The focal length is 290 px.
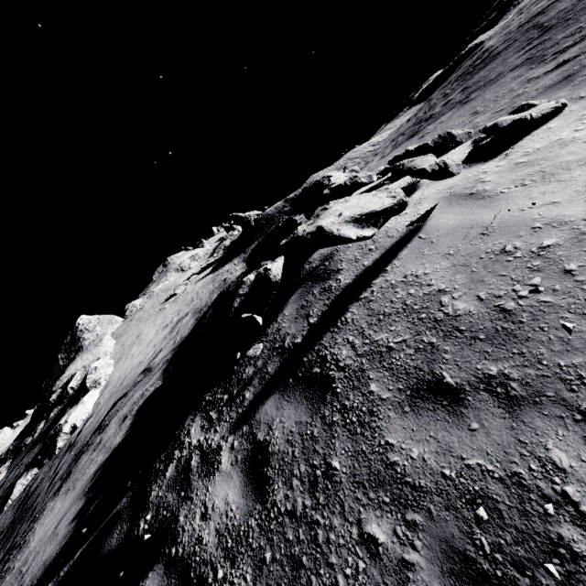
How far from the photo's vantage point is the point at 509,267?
2.58 m

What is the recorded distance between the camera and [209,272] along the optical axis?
137 ft

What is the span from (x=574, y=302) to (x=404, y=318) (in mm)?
1301

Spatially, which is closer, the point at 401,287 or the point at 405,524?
the point at 405,524

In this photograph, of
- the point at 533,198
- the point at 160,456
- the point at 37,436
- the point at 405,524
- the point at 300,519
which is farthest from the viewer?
the point at 37,436

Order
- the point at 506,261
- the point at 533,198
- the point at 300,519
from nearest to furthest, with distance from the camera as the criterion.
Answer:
the point at 300,519 → the point at 506,261 → the point at 533,198

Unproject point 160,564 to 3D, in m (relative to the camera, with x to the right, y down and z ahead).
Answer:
(-1.32, 2.70, 2.91)

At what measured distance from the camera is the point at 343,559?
2.01 m

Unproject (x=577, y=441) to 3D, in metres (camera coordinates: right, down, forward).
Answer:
(1.56, 0.81, 1.60)

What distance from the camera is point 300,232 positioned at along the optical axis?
9.70 feet

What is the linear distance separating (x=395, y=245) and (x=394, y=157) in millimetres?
4365

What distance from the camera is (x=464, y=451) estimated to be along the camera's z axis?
6.33 ft

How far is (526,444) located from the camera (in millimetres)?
1743

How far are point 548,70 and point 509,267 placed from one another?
22.9 ft

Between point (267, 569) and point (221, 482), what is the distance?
1.14 meters

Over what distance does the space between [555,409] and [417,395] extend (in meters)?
0.86

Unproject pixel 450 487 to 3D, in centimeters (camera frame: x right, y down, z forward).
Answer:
(100, 124, 186)

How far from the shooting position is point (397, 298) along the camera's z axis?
10.8 ft

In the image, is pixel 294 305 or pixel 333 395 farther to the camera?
pixel 294 305

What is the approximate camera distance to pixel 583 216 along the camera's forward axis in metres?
2.43

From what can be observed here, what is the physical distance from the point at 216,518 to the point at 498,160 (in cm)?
581

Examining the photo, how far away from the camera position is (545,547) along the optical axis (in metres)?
1.45

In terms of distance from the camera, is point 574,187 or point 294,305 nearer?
point 574,187
